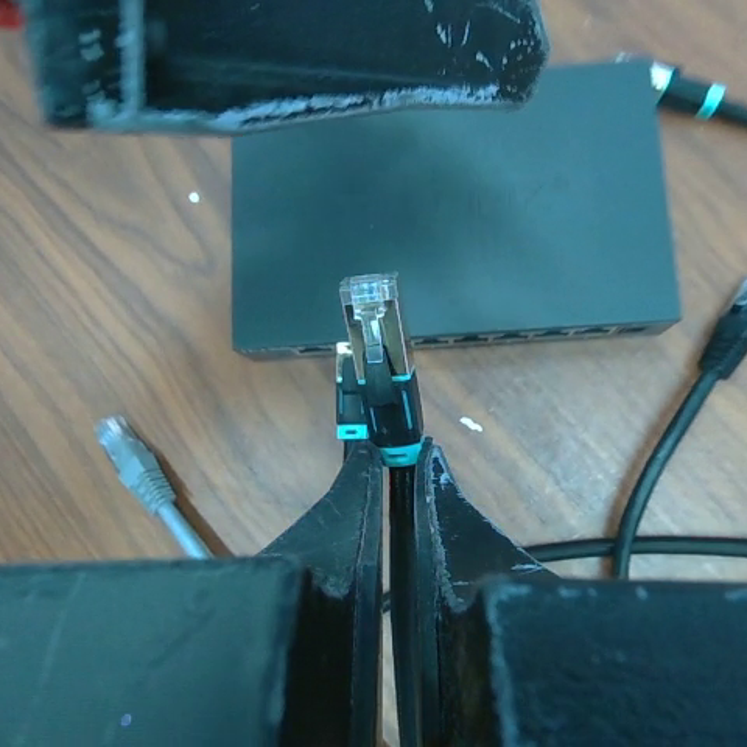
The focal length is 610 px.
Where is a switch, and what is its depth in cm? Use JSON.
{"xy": [455, 218], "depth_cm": 22.0}
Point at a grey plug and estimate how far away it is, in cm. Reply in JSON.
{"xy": [128, 452], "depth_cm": 23.5}
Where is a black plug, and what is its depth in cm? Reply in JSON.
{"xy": [743, 304], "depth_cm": 22.0}
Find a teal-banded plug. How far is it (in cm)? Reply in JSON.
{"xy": [680, 86], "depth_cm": 23.3}
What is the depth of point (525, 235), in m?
0.216
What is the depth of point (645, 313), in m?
0.208
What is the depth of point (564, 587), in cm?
3.4
